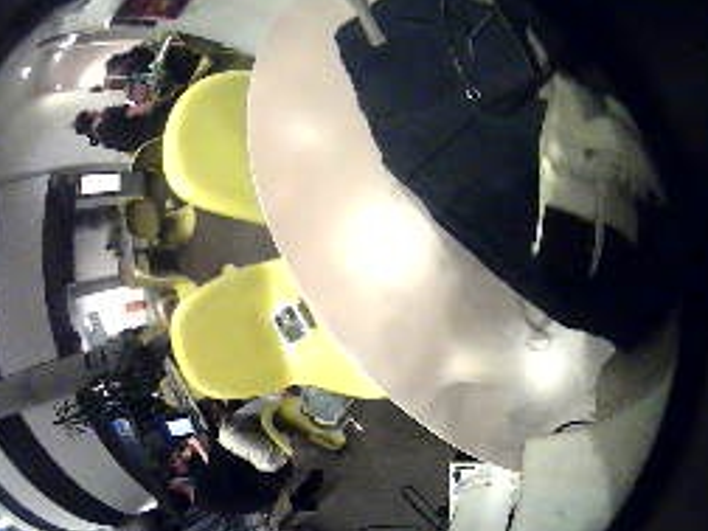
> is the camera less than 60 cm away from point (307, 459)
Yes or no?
no
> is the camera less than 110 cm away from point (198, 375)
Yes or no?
yes
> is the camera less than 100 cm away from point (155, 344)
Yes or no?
no
